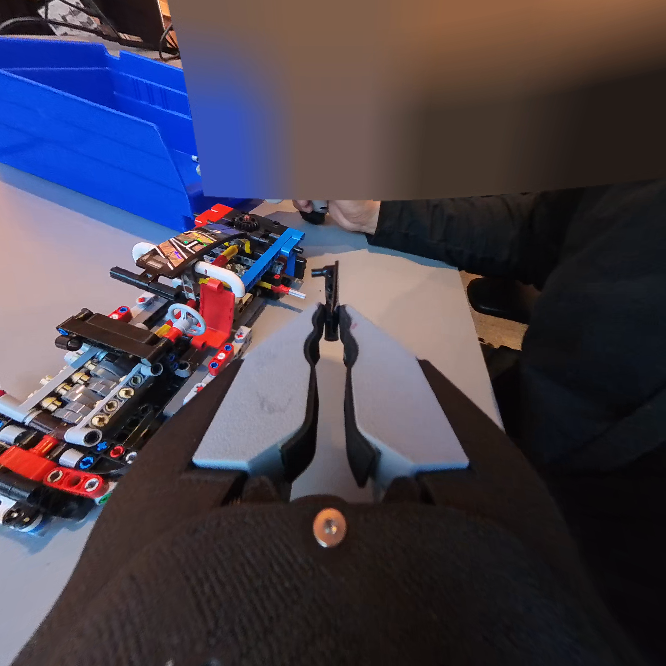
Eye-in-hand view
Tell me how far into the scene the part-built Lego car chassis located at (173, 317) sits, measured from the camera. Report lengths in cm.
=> 16.7
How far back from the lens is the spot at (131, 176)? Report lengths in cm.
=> 26.6
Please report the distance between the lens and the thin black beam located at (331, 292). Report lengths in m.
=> 0.146
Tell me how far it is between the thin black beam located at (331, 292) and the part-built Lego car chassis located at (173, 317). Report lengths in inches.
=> 3.9
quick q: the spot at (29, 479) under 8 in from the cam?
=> yes
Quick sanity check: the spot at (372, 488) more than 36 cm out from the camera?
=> no
